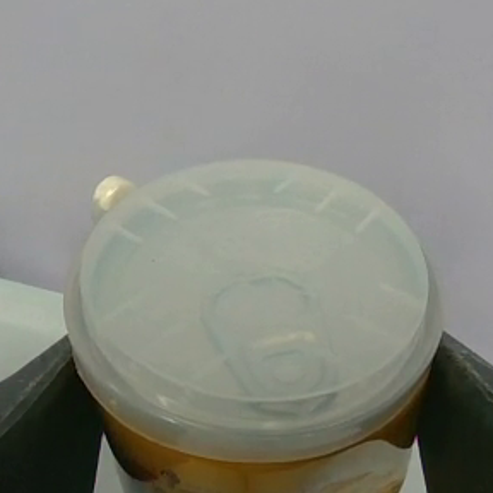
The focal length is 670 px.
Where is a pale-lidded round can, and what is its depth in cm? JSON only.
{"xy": [252, 307], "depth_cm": 11.3}
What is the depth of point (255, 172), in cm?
13.5
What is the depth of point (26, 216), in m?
0.325
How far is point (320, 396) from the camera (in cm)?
10.3
